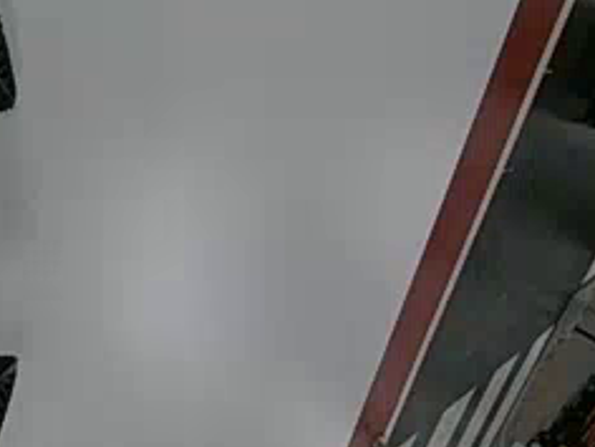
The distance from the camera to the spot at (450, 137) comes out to 417 mm.
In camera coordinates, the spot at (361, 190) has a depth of 359 mm.
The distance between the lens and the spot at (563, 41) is 2719 mm.
